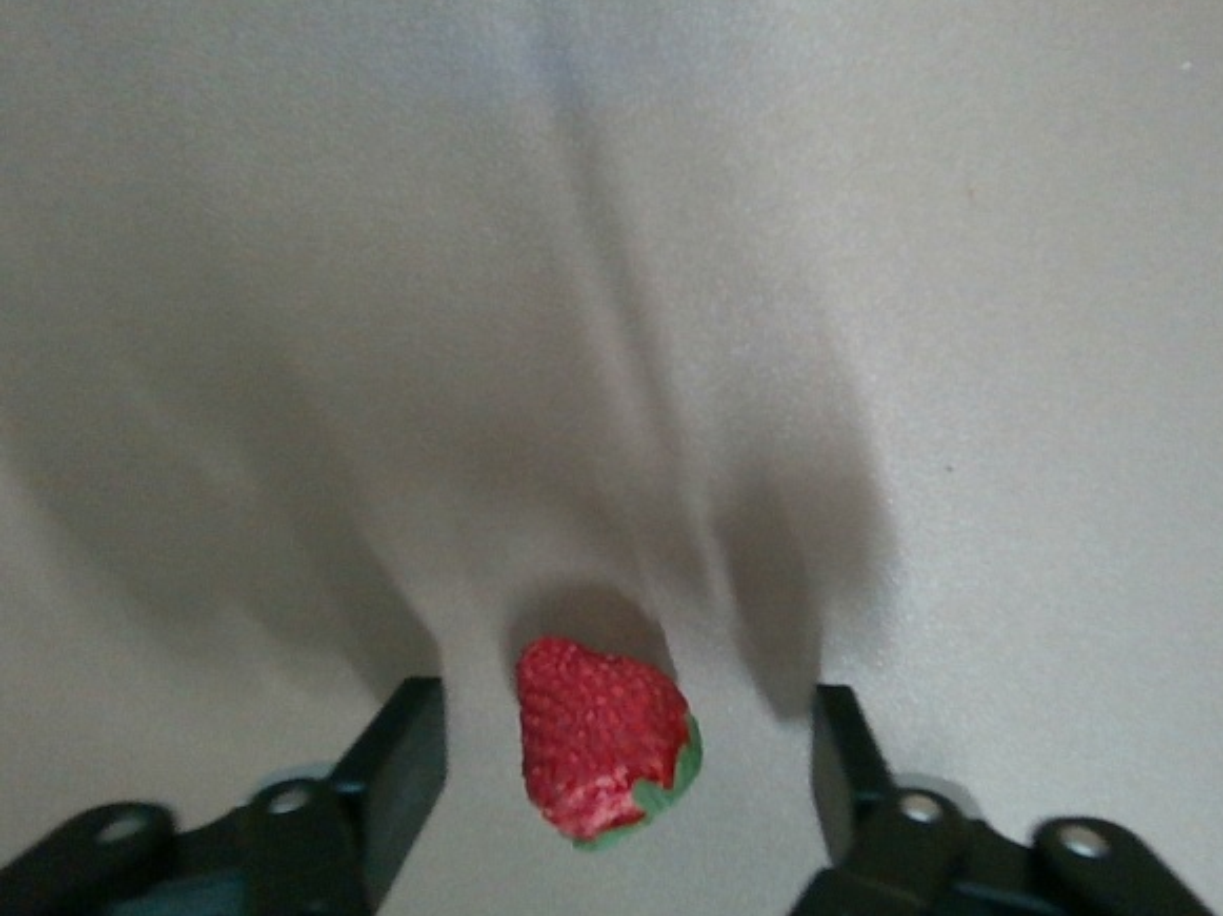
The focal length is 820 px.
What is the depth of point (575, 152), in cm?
13.3
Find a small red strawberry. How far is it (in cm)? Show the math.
Location: (605, 723)
Endpoints: (604, 656), (617, 834)
Span in the image = √((617 - 604)² + (834 - 656)²) = 178 px
True span ≈ 2.8 cm
Distance = focal length × true span / span in the image = 820 × 2.8 / 178 = 12.9 cm
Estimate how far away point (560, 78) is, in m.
0.130
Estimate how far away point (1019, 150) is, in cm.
13.6
